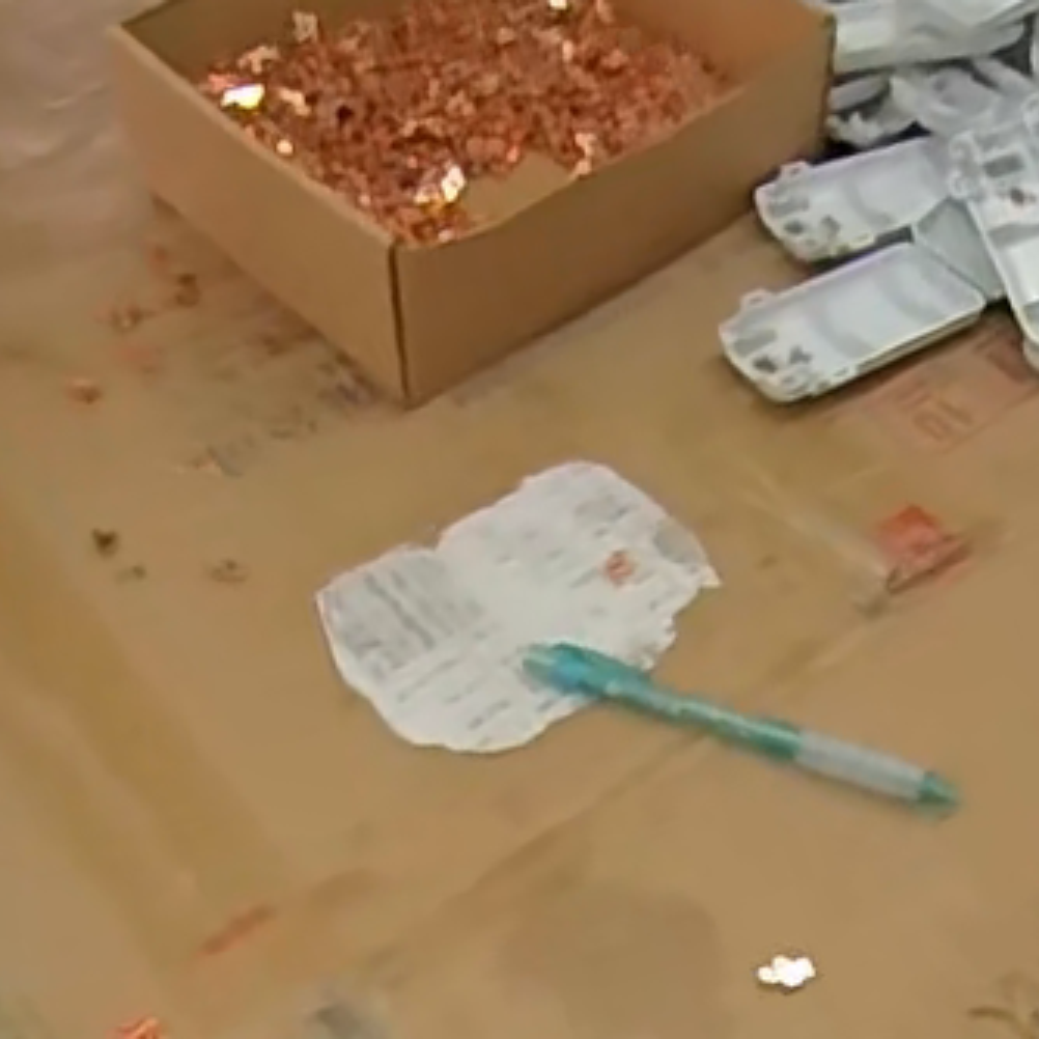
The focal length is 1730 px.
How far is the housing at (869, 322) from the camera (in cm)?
62.7
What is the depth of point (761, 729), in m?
0.510
